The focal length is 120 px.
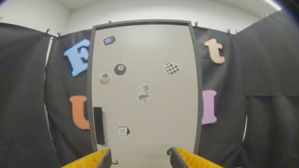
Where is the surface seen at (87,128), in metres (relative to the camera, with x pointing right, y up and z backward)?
(-0.478, -0.387, -0.818)

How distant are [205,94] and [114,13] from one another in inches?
53.00

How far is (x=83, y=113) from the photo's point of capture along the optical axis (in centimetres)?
84.3

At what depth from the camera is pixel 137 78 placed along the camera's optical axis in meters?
0.45

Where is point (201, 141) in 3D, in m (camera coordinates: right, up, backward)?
(0.439, -0.522, -0.845)

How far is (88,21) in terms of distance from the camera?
1147mm

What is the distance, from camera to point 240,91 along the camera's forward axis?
0.88m

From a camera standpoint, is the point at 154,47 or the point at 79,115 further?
the point at 79,115

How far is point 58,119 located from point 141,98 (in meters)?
0.86

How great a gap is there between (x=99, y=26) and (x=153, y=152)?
0.66 metres

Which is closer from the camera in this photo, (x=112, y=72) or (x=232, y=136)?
(x=112, y=72)

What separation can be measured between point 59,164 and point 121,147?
953 mm

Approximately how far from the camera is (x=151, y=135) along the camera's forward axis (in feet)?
1.34

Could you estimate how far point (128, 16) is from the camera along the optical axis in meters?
1.14

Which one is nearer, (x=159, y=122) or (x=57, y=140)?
(x=159, y=122)

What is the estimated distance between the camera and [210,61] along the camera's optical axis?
0.95 metres

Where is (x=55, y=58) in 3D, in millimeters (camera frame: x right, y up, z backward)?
(-868, 316, -899)

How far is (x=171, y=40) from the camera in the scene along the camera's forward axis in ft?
1.54

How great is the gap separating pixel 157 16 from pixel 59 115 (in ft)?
4.67

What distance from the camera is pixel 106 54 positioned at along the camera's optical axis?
18.41 inches

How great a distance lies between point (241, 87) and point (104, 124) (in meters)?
1.11
